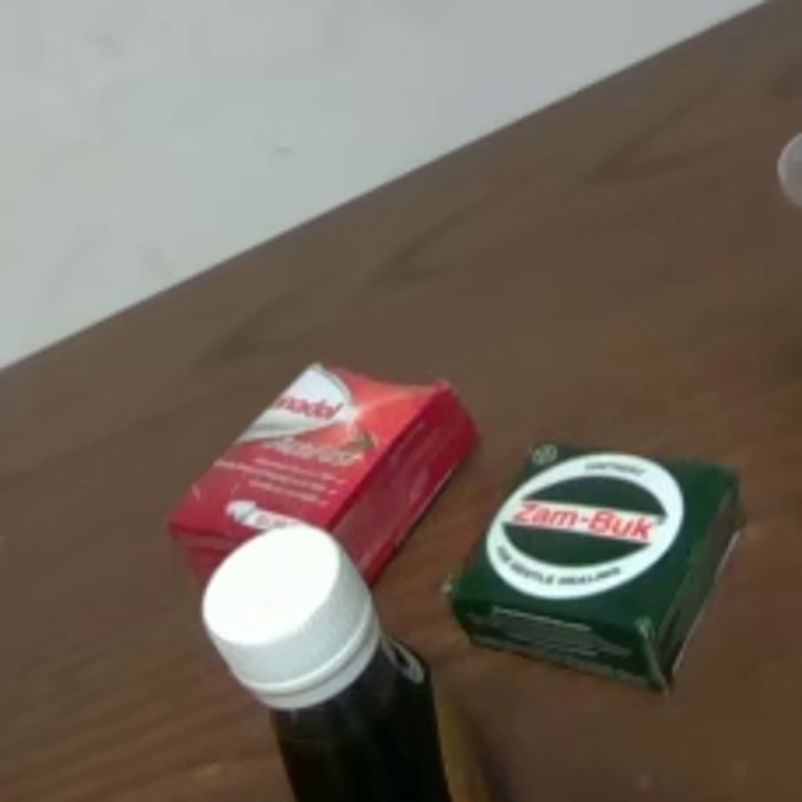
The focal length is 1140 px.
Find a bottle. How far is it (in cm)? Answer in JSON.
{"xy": [397, 796], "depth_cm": 22.1}
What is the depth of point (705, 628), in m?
0.309
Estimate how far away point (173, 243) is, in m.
0.641
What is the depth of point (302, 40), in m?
0.602
